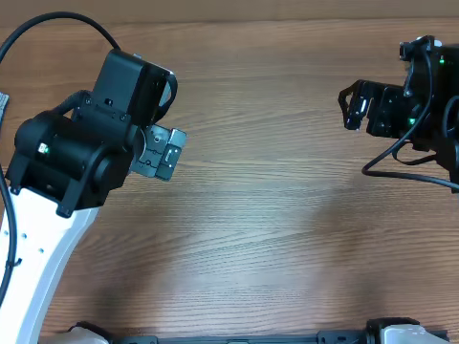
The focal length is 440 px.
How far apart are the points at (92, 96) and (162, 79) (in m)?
0.068
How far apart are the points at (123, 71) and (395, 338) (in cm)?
53.7
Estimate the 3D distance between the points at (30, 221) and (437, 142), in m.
0.399
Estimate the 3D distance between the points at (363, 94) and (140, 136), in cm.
29.9
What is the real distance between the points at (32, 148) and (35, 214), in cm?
5.3
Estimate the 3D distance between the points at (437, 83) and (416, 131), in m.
0.070
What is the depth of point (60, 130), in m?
0.354
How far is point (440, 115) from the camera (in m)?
0.499
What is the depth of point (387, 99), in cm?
56.2
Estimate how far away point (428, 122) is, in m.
0.507
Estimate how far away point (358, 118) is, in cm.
58.4
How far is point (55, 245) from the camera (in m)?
0.356
